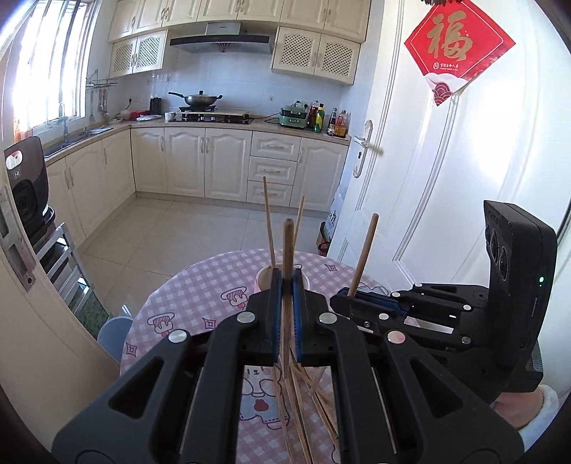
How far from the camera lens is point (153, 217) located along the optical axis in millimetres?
1678

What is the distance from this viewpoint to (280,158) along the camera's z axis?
1802 millimetres

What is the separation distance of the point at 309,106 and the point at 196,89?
121.0 centimetres

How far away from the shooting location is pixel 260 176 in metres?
1.886

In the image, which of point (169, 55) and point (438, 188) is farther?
point (169, 55)

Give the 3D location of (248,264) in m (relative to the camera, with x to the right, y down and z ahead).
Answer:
(-0.086, 0.098, 0.476)

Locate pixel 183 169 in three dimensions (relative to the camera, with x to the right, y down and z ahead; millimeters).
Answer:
(-939, -460, 1815)

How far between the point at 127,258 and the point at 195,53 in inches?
80.73

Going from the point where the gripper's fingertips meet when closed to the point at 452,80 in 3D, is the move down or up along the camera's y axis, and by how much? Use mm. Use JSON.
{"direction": "up", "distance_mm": 390}

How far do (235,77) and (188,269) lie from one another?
6.951 feet

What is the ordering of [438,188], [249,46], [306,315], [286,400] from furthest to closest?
[249,46] → [438,188] → [286,400] → [306,315]

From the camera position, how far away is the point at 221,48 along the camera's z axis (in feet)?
4.935

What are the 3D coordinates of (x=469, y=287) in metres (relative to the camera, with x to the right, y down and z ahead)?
(0.163, 0.061, 0.140)

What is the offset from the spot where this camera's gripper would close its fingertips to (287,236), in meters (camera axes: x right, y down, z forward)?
(0.000, -0.025, 0.007)

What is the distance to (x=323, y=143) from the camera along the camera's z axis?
5.696ft

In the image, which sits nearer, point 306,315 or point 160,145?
point 306,315

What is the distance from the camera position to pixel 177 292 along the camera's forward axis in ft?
1.223

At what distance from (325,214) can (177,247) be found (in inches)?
53.07

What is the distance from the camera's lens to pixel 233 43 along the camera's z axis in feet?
4.449

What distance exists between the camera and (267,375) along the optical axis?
272mm

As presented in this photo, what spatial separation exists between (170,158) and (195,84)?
2.866 feet

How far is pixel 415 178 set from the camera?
0.553m

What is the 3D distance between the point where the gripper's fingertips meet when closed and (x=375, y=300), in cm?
7.8

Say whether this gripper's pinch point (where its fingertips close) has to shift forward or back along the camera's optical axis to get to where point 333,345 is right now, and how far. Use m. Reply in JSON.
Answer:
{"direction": "back", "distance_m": 0.062}

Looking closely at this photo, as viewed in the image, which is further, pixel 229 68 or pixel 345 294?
pixel 229 68

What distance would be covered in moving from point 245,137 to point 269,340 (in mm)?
1808

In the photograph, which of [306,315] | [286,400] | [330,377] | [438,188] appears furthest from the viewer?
[438,188]
